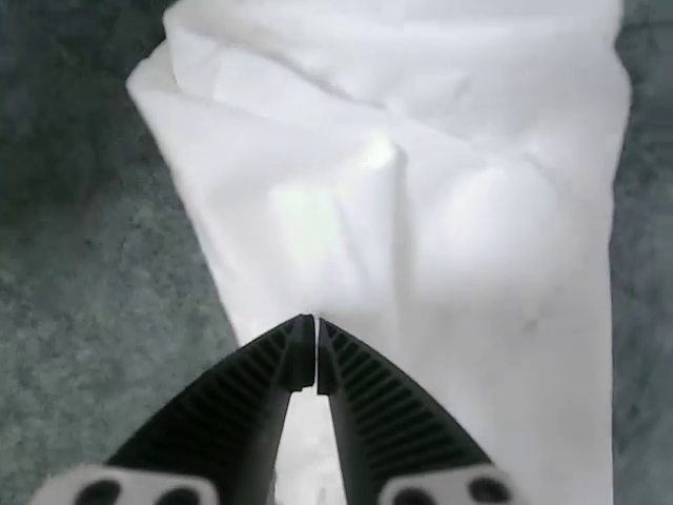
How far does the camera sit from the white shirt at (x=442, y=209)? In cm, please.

13.6 cm

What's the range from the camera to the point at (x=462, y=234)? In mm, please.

138 mm

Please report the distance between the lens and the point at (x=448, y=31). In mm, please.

123 mm

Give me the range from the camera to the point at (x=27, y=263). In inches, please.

6.0 in

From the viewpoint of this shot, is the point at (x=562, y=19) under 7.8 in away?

Yep

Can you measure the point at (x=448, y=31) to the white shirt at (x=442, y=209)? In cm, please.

4.7 cm

